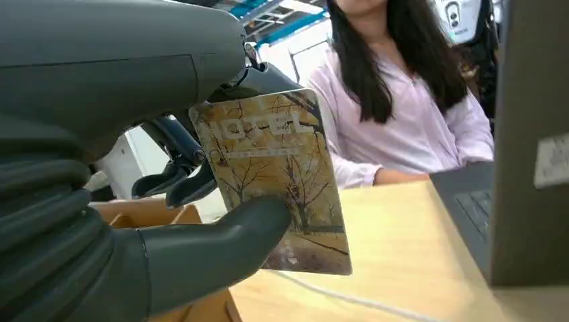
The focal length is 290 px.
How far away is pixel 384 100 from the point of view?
666mm
